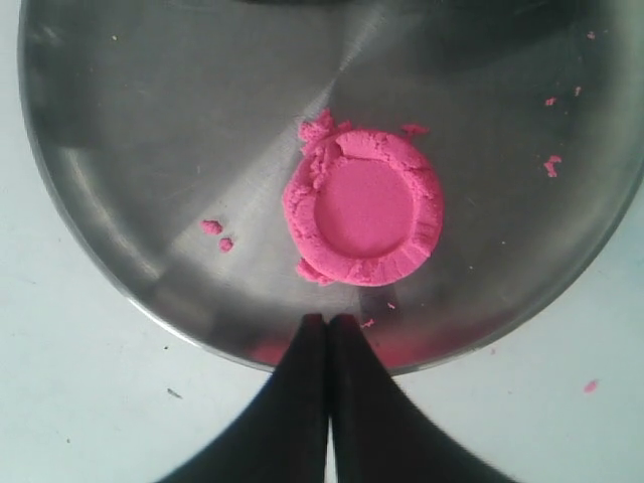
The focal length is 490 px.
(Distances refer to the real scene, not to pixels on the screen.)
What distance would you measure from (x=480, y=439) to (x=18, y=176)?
9.48 inches

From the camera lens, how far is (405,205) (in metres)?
0.19

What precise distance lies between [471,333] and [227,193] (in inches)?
4.79

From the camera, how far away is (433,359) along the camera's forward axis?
0.693 ft

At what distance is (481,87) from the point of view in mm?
212

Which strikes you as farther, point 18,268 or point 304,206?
point 18,268

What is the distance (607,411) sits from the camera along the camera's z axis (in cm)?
22.3

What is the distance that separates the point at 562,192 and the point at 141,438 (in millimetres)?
221

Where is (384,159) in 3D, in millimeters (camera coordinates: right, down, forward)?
(25, -23, 192)

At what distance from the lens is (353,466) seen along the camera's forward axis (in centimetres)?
6.4

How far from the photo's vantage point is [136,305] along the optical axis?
0.22 meters

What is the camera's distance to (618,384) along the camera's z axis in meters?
0.22

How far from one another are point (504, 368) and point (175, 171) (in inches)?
6.73

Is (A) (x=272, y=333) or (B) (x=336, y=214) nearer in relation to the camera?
(B) (x=336, y=214)

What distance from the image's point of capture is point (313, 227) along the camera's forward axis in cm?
19.3

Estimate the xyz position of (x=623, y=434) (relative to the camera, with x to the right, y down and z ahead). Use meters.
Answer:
(0.136, 0.097, 0.224)

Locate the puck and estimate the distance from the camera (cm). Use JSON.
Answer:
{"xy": [364, 207], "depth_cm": 19.5}

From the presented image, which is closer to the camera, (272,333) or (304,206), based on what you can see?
(304,206)
